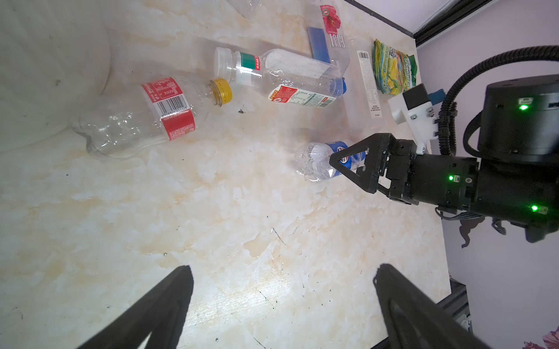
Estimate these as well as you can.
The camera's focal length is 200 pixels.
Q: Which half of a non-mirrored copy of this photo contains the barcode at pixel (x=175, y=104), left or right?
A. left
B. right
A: A.
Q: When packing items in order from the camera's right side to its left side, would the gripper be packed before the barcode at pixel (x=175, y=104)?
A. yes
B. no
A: A.
